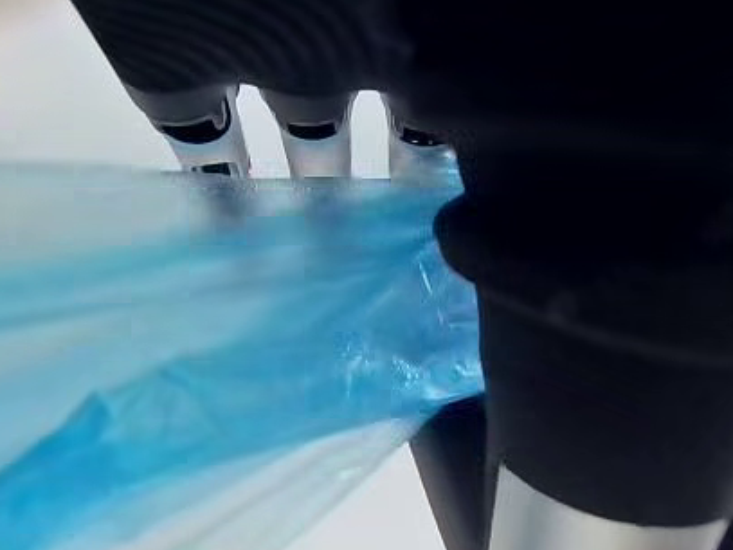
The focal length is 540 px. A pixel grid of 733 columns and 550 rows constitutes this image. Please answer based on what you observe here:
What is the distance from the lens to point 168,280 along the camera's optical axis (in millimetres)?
116

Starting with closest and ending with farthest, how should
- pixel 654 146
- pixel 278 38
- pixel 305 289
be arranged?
pixel 654 146, pixel 278 38, pixel 305 289

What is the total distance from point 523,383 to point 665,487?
0.022m

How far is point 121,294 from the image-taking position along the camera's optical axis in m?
0.130

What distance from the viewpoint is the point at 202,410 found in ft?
0.385

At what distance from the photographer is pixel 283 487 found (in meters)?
0.136

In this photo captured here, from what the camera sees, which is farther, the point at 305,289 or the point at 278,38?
the point at 305,289

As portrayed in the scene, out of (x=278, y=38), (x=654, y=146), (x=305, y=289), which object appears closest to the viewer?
(x=654, y=146)

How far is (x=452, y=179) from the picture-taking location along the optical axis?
10.5 centimetres

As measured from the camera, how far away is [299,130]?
0.146 m

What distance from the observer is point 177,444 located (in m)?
0.126

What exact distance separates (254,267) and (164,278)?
0.033 m

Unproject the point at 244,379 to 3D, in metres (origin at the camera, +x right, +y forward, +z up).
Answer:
(-0.022, 0.099, -0.019)

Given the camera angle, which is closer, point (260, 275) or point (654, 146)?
point (654, 146)

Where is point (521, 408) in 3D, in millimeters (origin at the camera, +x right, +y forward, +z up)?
(19, 63, -16)

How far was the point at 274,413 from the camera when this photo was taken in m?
0.102

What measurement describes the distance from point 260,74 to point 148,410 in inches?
3.15

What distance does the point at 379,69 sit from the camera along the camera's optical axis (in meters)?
0.070

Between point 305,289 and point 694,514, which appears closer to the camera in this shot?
point 694,514

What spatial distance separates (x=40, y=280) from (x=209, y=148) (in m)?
0.051

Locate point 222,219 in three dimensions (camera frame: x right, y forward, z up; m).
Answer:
(-0.030, 0.125, 0.011)
